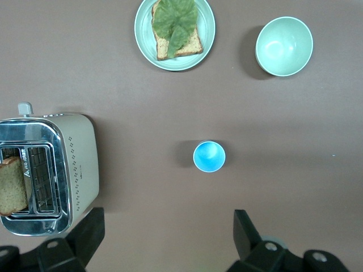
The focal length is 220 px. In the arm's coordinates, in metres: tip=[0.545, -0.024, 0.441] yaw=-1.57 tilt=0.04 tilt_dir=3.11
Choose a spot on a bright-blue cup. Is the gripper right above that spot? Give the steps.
Bright-blue cup: at (209, 156)
Spot straight below the gripper: (179, 140)
Offset right in the image ≈ 0.080 m
Offset up in the image ≈ -0.045 m
Image right, in the arm's axes = (cos(yaw), sin(yaw)) = (cos(-1.57), sin(-1.57)) = (0.001, -1.000)
Image up, in the arm's axes = (-sin(yaw), cos(yaw)) = (1.000, 0.001)
Move = offset right · image right + offset up · image up = 0.080 · (0.001, -1.000) + (-0.045) · (1.000, 0.001) = (-0.045, -0.080) m
Target = tip + move = (0.545, -0.024) + (-0.045, -0.080) = (0.500, -0.104) m
Length of the move = √((-0.045)² + (-0.080)²) = 0.092 m
Lined up (within 0.02 m)? 0.092 ≥ 0.02, so no
